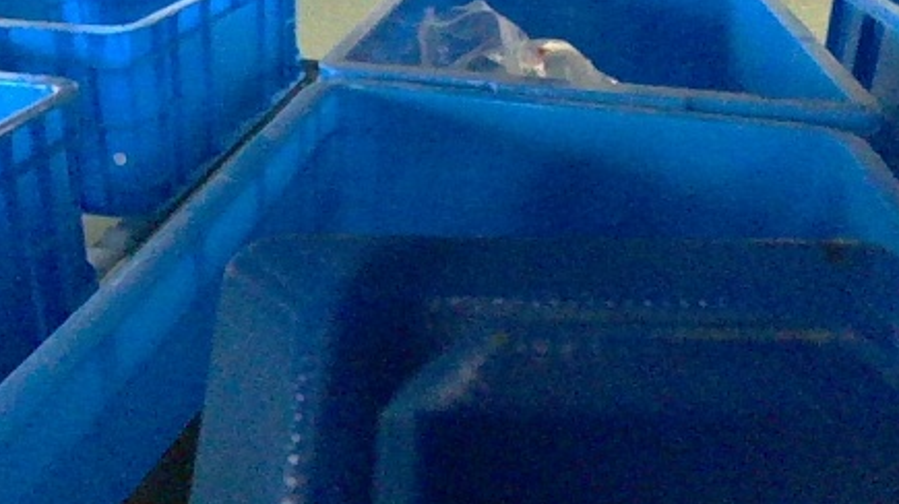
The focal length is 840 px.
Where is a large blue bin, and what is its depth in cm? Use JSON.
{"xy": [722, 32], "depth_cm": 89.6}
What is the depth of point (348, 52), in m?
0.570
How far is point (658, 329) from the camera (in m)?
0.073
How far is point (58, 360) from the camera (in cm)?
25.8
